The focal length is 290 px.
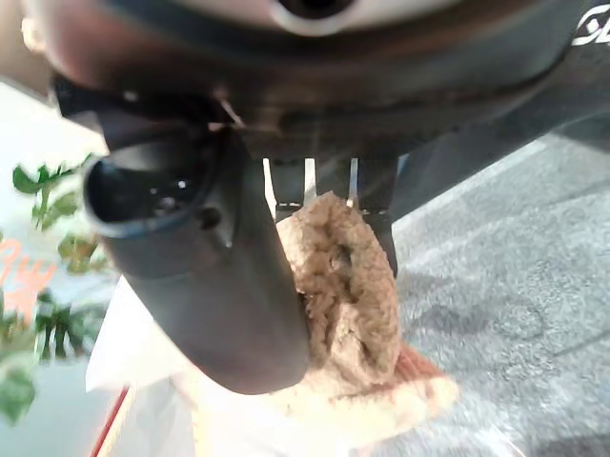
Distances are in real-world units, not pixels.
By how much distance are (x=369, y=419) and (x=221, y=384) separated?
0.170ft

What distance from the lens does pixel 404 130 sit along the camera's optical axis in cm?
6.3

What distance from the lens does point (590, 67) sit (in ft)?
0.460

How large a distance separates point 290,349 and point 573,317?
428 mm

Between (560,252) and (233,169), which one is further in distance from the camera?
(560,252)

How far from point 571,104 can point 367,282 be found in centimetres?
18.0

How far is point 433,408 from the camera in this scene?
9.8cm

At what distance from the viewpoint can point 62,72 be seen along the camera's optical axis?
46mm

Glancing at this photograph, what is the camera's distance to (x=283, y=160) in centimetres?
9.8

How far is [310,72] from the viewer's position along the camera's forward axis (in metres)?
0.049

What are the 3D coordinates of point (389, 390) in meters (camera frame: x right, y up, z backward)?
(0.027, -0.049, -0.091)

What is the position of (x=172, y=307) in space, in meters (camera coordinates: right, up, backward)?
(-0.025, -0.014, -0.055)

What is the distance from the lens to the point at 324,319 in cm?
8.2

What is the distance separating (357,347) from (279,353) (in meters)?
0.024

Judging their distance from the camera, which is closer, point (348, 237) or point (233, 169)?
point (233, 169)

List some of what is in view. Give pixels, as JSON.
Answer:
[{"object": "cloth", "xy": [347, 296]}]

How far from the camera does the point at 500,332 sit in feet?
1.285

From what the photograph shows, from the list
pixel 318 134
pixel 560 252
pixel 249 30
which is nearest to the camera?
pixel 249 30
